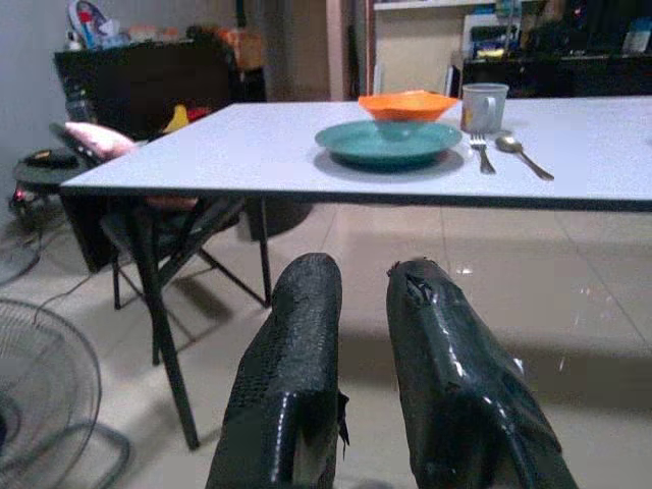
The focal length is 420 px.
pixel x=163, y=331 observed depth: 0.820 m
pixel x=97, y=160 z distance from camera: 1.046 m
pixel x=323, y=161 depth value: 0.646 m
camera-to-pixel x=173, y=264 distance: 0.902 m
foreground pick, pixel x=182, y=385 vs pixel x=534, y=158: Pixel x=534, y=158
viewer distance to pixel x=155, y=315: 0.811 m
